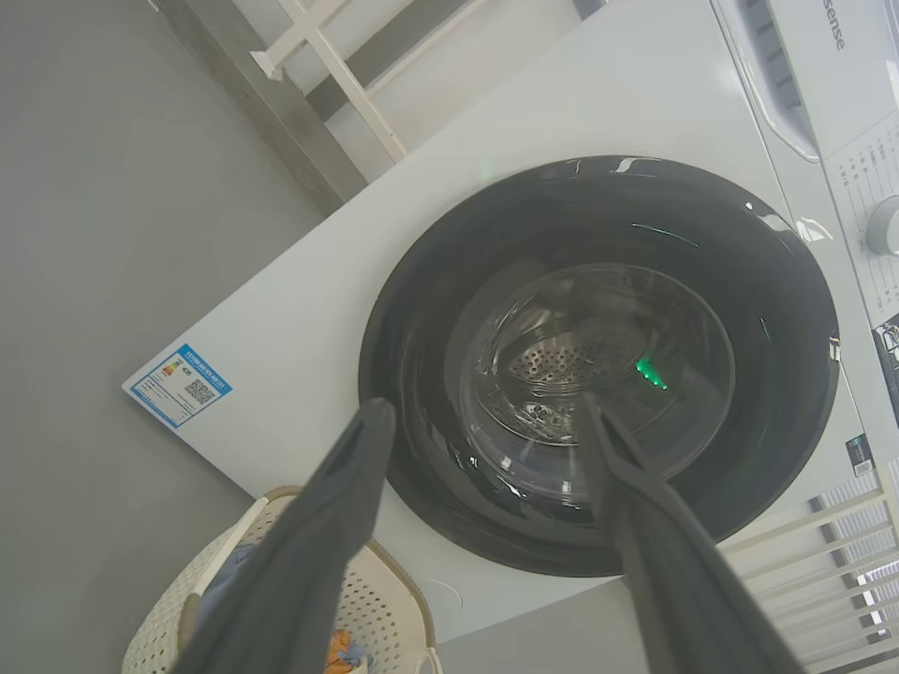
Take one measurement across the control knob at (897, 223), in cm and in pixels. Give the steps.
Physical size ≈ 5.3 cm
Endpoints: (897, 196), (897, 256)
Size in pixels = 256 − 196 = 60 px
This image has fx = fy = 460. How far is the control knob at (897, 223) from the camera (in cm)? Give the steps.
Depth = focal length × physical size ÷ size in pixels = 460 × 5.3 ÷ 60 = 40.6 cm
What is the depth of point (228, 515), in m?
0.557
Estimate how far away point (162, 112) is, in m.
0.851
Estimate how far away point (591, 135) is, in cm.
37.2
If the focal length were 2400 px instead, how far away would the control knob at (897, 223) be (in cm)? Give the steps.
Depth = focal length × physical size ÷ size in pixels = 2400 × 5.3 ÷ 60 = 212.0 cm
